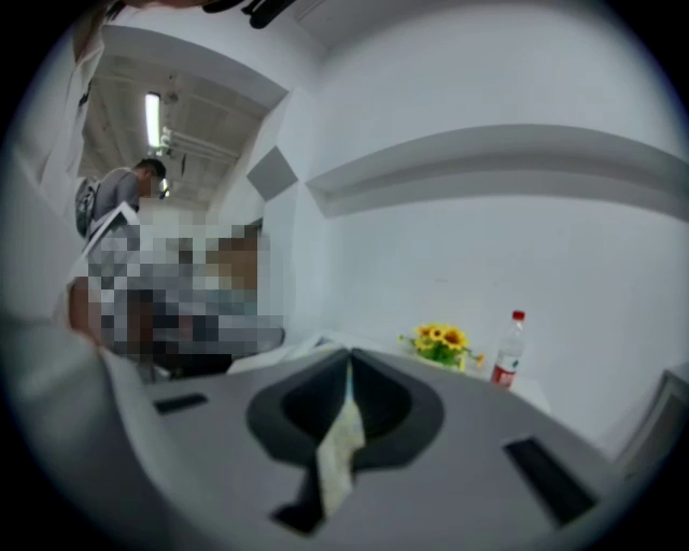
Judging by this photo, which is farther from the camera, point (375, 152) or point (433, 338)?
point (375, 152)

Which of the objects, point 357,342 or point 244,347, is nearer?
point 244,347

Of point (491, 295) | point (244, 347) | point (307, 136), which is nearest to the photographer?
point (244, 347)

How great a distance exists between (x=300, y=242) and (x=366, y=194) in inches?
14.58

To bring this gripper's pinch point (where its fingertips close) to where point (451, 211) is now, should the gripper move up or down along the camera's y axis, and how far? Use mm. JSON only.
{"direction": "up", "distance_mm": 254}

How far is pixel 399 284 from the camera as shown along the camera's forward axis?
582mm

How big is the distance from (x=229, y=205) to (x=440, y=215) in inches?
100.90

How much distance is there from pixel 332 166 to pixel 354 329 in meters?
0.710

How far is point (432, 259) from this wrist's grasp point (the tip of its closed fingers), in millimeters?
509

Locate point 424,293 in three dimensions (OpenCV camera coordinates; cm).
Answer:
(26.6, 7.4, 52.5)

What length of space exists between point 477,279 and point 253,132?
3.018m

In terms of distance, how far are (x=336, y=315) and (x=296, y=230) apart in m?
0.443

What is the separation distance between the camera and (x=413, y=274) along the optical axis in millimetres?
551

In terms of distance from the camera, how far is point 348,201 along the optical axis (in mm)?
739

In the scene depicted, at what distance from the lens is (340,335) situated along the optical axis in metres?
0.687

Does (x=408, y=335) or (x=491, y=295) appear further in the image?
(x=408, y=335)

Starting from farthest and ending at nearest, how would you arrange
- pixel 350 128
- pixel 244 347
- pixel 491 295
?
1. pixel 350 128
2. pixel 491 295
3. pixel 244 347

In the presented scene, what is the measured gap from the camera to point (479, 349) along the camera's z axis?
40.1 cm

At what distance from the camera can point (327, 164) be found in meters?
0.619

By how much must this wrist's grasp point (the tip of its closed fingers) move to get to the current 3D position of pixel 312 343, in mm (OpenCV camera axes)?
(-126, 226, 484)

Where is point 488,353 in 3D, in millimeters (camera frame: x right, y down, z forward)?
(440, 256, 381)

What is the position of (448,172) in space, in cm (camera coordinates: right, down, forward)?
(35.4, -34.8, 46.4)

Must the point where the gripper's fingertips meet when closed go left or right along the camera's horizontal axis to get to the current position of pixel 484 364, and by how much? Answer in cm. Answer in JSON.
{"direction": "right", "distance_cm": 42.7}

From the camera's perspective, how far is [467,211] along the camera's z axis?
436mm

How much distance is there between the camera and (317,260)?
2.650 ft

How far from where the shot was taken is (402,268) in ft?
1.898

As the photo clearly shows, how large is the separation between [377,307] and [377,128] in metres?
0.683
